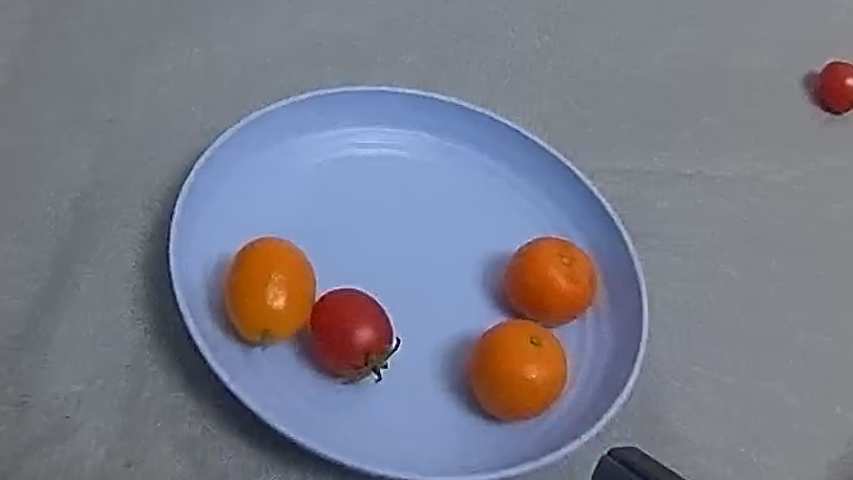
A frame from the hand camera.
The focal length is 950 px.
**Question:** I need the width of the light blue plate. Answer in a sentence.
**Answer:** That'd be about 195 millimetres.

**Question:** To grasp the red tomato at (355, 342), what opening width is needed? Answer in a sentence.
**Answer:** My estimate is 33 millimetres.

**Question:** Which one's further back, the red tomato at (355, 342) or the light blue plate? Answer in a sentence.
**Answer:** The light blue plate, it's more distant.

